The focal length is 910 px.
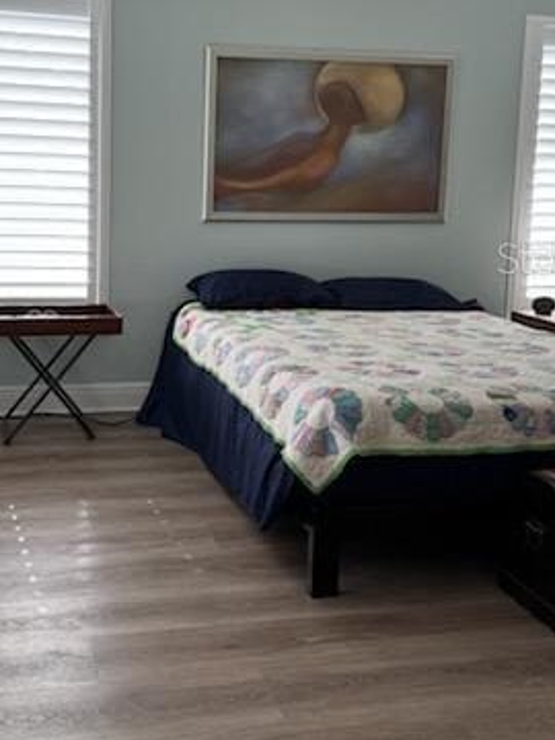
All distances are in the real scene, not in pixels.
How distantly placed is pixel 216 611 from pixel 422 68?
10.9 ft

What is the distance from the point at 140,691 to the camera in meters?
2.34

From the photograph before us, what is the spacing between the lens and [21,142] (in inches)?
170

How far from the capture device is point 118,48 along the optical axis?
441cm

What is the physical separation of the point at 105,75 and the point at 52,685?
307cm

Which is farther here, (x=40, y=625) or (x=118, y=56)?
(x=118, y=56)

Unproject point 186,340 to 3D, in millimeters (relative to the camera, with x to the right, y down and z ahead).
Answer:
(-438, -145, 4334)

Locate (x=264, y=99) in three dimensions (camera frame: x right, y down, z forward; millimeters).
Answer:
(-66, -1424, 4672)

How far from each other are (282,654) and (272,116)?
9.82 feet

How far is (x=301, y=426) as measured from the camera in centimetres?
289

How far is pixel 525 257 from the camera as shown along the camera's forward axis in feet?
17.5

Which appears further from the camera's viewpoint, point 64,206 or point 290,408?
point 64,206

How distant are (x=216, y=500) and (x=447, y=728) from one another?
152 cm

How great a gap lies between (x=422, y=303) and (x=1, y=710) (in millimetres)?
3204

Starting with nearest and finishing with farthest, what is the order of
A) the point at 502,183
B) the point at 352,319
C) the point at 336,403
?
1. the point at 336,403
2. the point at 352,319
3. the point at 502,183

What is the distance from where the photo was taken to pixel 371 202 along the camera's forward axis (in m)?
4.98

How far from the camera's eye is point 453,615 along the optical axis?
9.42 feet

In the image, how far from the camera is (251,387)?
3.34m

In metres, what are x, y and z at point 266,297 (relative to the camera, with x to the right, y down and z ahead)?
(-0.06, -0.37, 4.55)

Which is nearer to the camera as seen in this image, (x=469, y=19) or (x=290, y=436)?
(x=290, y=436)

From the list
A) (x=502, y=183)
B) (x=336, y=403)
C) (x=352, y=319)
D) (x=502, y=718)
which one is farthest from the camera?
(x=502, y=183)

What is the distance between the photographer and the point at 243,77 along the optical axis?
462 centimetres

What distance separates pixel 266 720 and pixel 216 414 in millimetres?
1632
